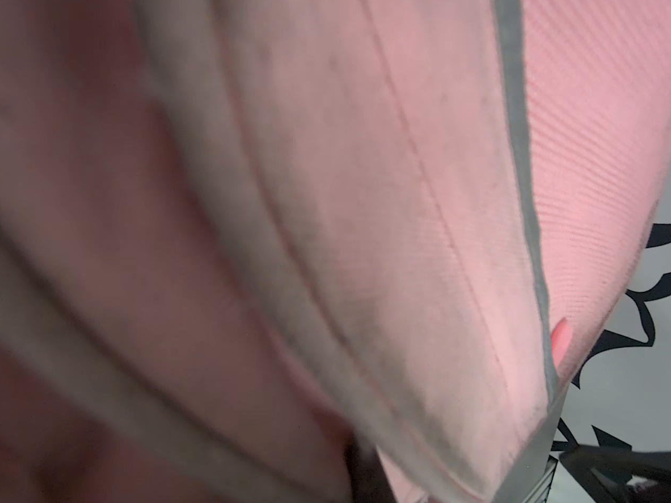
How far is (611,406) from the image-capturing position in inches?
24.59

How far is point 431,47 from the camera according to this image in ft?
0.174

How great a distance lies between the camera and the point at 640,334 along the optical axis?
60.5 centimetres

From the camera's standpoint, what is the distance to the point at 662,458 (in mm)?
186

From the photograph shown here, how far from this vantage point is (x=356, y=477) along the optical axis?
0.244ft

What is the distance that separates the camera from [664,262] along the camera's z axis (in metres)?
0.591

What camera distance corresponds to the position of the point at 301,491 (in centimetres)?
7.3

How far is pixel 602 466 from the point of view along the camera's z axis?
18.4cm
